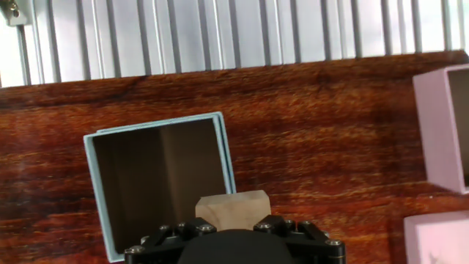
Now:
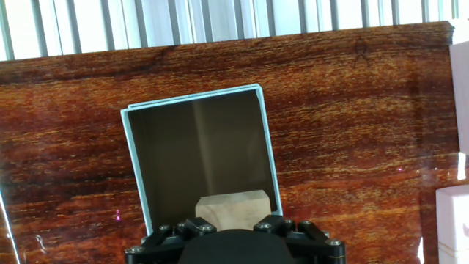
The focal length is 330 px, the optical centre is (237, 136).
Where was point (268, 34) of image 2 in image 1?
[234, 66]
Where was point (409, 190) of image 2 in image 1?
[376, 217]
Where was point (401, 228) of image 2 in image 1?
[370, 255]
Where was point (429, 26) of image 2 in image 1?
[391, 58]
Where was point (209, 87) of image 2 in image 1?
[178, 114]
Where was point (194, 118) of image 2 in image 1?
[161, 143]
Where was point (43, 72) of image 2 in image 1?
[26, 99]
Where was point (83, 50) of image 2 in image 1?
[62, 80]
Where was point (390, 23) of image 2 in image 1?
[353, 57]
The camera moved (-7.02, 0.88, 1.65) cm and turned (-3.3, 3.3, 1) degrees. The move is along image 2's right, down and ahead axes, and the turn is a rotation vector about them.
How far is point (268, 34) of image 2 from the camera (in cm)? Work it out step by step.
Same point in image 1: (234, 66)
Lens distortion: small
With the camera's turn undone = (234, 66) rotated by (3.3, -3.3, -1) degrees = (213, 46)
Parallax in x = 213 − 268 = -55 px
Pixels from centre = 213 − 237 = -24 px
Depth = (focal length × move right − pixels from centre × move ahead) / parallax = (330 × (-7.02) − (-24) × 1.65) / (-55) = (-2316.6 − (-39.6)) / (-55) = -2277 / (-55) = 41.4 cm
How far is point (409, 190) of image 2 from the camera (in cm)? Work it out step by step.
Same point in image 1: (376, 217)
Lens distortion: small
With the camera's turn undone = (376, 217) rotated by (3.3, -3.3, -1) degrees = (354, 193)
Parallax in x = 354 − 409 = -55 px
Pixels from centre = 354 − 237 = 117 px
Depth = (focal length × move right − pixels from centre × move ahead) / parallax = (330 × (-7.02) − 117 × 1.65) / (-55) = (-2316.6 − 193.05) / (-55) = -2509.65 / (-55) = 45.6 cm
